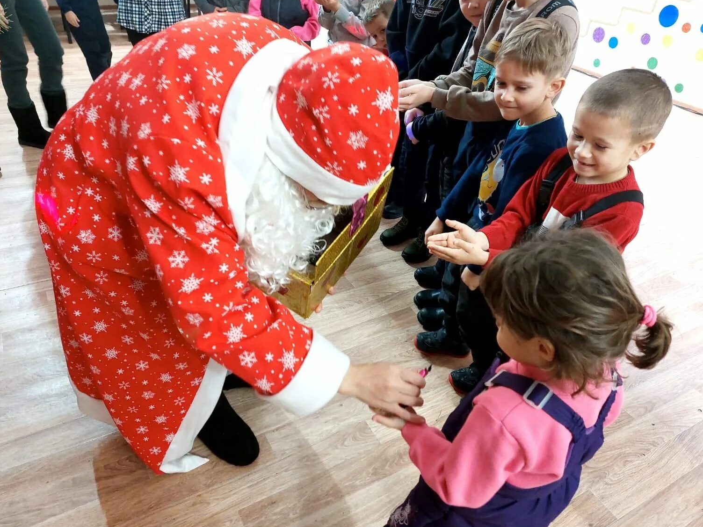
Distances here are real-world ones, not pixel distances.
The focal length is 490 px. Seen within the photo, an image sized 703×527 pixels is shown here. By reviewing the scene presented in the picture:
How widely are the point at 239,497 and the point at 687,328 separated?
173 cm

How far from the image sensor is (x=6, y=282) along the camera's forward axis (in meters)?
1.72

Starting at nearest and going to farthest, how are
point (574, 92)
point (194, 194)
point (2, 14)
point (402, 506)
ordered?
point (194, 194), point (402, 506), point (2, 14), point (574, 92)

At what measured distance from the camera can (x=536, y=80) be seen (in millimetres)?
1128

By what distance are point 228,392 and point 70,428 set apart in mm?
419

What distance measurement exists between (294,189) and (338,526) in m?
0.86

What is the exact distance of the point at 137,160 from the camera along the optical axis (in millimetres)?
639

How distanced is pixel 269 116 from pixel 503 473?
0.59 m

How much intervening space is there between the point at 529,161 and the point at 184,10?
9.26 ft

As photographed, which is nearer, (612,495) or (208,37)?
(208,37)

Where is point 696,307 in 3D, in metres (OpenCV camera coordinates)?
(1.39, 0.18, 1.97)

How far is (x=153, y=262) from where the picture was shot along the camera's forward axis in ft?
2.27

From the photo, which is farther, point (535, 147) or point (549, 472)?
point (535, 147)

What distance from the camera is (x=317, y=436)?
4.48ft

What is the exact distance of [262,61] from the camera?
679mm

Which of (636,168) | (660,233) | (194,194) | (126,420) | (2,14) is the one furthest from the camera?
(636,168)

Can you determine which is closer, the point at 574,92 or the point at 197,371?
the point at 197,371

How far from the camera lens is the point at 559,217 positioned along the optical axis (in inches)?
42.0

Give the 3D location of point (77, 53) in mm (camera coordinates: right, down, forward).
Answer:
(-2248, -1726, 3989)

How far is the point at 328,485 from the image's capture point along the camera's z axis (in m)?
1.26

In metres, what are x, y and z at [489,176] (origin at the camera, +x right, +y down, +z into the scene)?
(0.38, -0.24, 1.34)

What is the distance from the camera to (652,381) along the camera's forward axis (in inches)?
64.7

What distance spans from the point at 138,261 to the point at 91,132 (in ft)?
0.71
